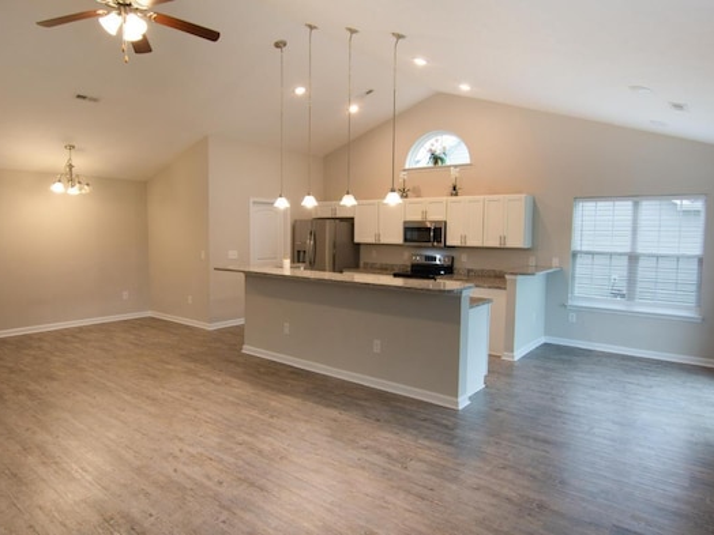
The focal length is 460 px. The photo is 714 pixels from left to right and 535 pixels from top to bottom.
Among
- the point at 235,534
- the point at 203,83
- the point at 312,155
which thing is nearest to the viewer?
the point at 235,534

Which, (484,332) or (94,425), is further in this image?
(484,332)

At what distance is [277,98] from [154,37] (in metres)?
2.17

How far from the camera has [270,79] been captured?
6.04 meters

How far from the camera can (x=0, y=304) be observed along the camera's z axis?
6782 mm

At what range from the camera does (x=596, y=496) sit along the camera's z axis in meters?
2.79

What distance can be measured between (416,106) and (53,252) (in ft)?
20.6

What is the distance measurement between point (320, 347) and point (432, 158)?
156 inches

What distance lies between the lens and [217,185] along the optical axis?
23.9 ft

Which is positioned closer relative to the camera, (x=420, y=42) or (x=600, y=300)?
(x=420, y=42)

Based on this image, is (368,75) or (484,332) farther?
(368,75)

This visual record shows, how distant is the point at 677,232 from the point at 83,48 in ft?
23.1

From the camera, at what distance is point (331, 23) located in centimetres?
477

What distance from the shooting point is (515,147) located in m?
6.74

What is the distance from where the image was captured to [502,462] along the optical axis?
126 inches

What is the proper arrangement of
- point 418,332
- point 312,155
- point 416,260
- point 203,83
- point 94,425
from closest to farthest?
point 94,425, point 418,332, point 203,83, point 416,260, point 312,155

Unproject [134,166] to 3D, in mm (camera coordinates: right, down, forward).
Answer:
(-3685, -1669, 7638)

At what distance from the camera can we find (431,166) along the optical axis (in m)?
7.59

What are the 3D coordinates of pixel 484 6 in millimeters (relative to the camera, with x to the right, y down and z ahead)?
(823, -1690, 2988)

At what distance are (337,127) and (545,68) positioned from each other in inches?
176

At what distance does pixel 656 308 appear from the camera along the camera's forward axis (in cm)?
599

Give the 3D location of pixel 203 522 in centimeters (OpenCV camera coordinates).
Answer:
(-83, 138, 251)

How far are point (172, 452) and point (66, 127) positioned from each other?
15.5 feet
